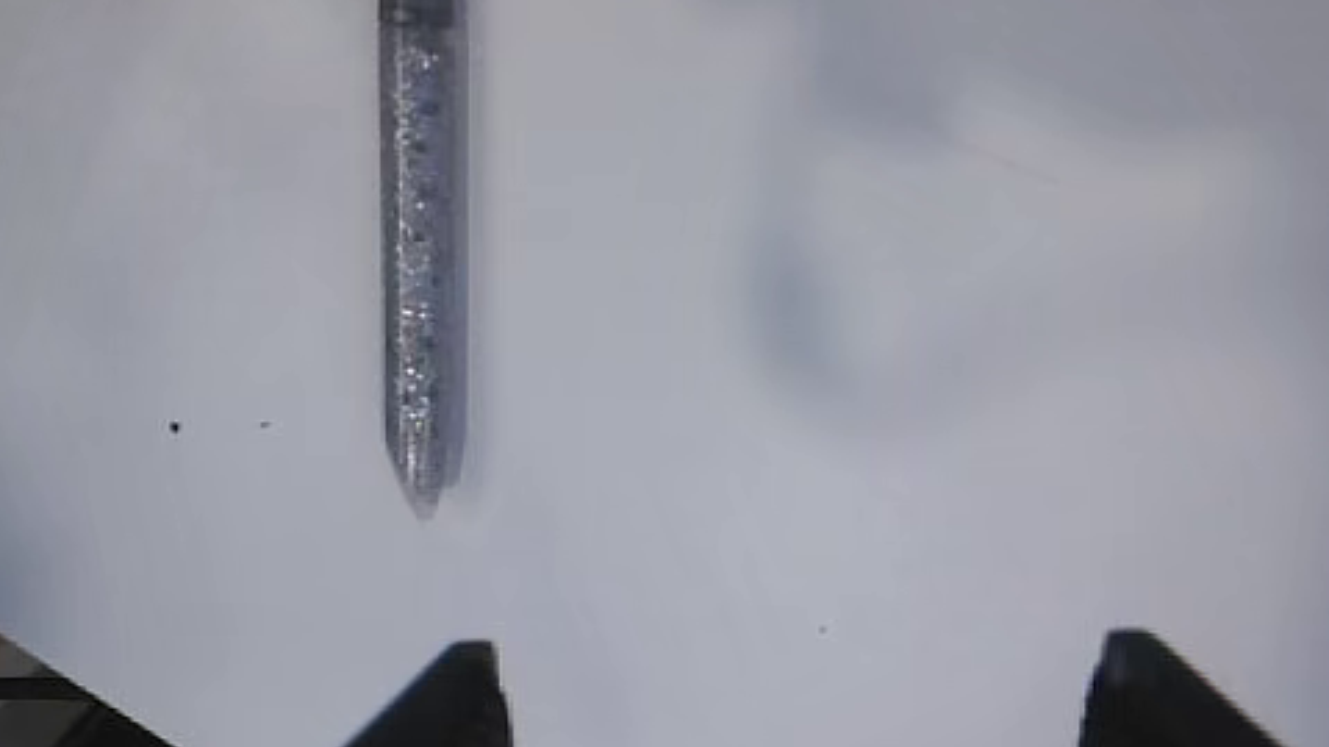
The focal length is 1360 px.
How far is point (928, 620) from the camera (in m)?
0.280
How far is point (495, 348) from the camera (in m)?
0.281
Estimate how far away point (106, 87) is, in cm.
28.1
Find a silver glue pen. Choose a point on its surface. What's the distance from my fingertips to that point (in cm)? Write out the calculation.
Where the fingertips would meet: at (787, 675), depth ~ 12.1 cm
Silver glue pen: at (414, 162), depth ~ 26.3 cm
Ahead = object depth - fingertip depth = 26.3 - 12.1 = 14.2 cm
Right of the fingertips ~ -7.3 cm
Down from the fingertips ~ -6.9 cm
Total distance = sqrt(ahead**2 + right**2 + down**2) = sqrt(14.2**2 + (-7.3)**2 + (-6.9)**2) = 17.4 cm
